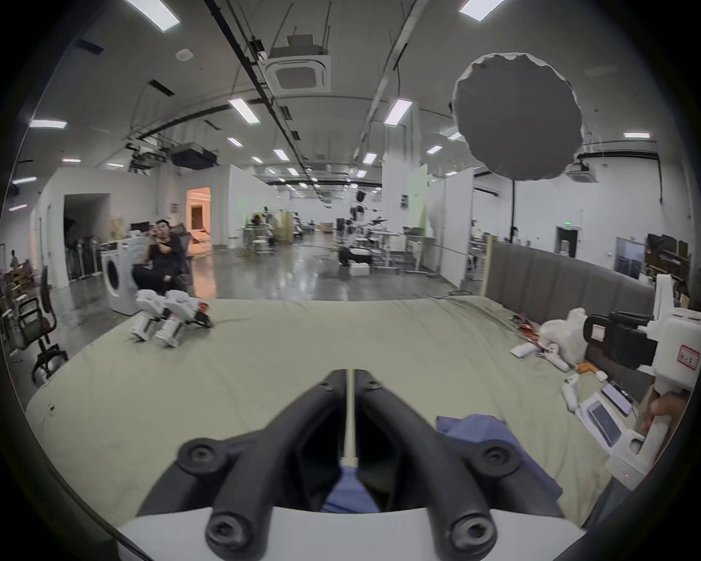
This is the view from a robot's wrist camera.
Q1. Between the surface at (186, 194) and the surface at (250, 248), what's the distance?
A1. 3.33 m

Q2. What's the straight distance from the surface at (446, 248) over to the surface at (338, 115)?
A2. 5.34 m

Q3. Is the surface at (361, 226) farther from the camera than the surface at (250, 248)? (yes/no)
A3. no

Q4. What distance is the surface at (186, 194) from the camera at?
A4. 5.13 m

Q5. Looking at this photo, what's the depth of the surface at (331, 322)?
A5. 0.81 m

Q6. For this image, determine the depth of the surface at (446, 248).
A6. 3.18 m

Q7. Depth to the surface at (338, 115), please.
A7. 5.07 m

